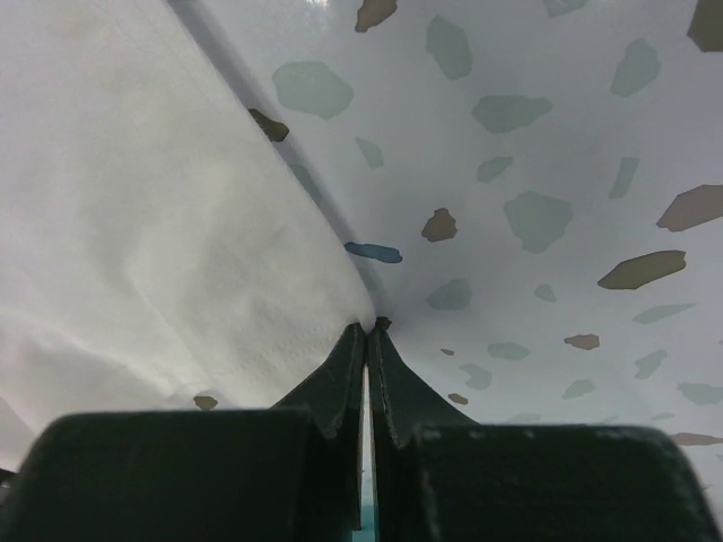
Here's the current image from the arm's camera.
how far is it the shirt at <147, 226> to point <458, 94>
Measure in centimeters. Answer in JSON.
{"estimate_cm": 8.9}
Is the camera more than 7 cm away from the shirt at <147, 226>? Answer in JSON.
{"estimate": true}
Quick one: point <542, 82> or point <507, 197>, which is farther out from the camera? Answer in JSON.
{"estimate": "point <507, 197>"}
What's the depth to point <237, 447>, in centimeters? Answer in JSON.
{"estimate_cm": 3.2}
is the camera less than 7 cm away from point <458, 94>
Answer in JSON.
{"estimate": false}
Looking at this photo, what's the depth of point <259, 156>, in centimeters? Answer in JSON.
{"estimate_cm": 10.1}
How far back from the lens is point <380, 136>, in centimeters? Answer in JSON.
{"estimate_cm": 9.4}
